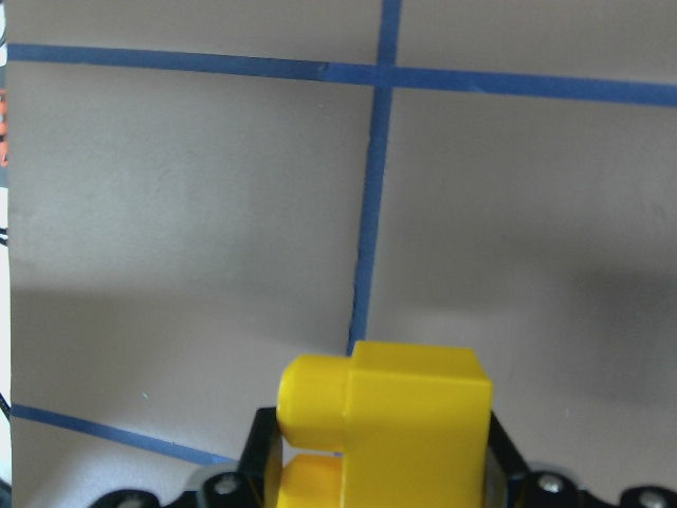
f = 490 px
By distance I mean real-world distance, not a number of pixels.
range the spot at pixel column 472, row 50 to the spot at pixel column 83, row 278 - 11.1in
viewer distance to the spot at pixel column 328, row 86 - 11.0in
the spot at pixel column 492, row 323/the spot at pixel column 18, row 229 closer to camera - The spot at pixel column 492, row 323
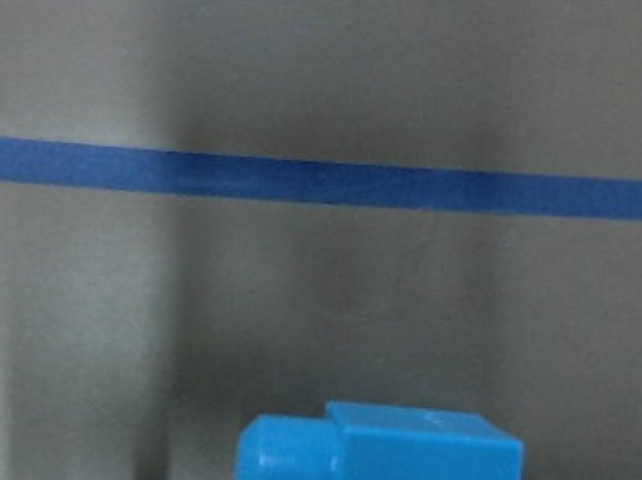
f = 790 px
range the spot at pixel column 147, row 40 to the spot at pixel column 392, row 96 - 2.3in
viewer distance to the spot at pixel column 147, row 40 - 7.2in
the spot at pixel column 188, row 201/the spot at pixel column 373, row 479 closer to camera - The spot at pixel column 373, row 479
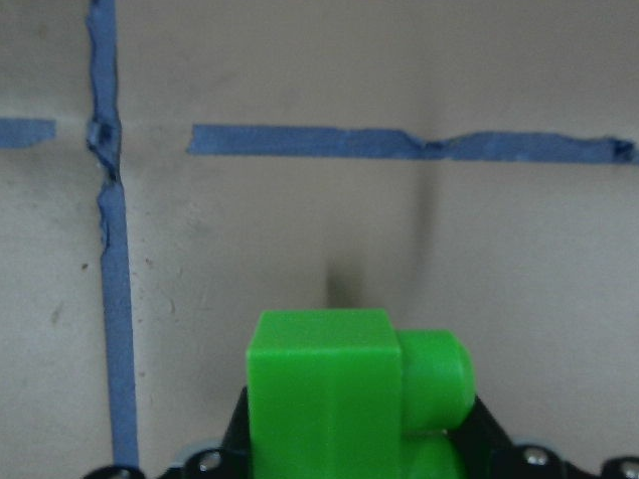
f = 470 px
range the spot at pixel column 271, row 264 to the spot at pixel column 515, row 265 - 3.5in
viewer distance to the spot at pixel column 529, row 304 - 6.8in
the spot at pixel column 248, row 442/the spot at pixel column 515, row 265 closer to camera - The spot at pixel column 248, row 442
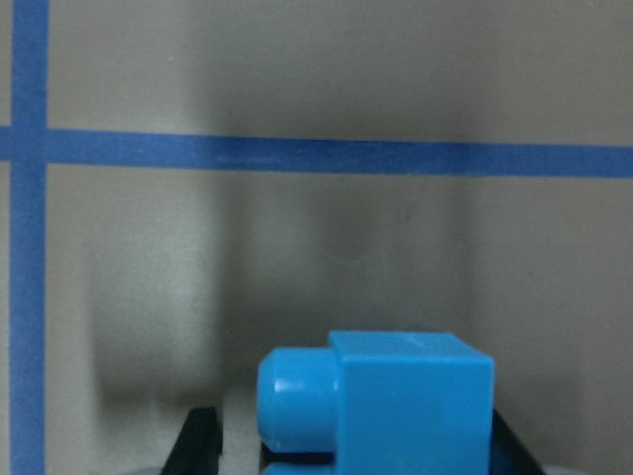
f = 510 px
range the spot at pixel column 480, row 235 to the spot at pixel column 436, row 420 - 2.4in
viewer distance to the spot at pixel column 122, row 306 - 5.9in
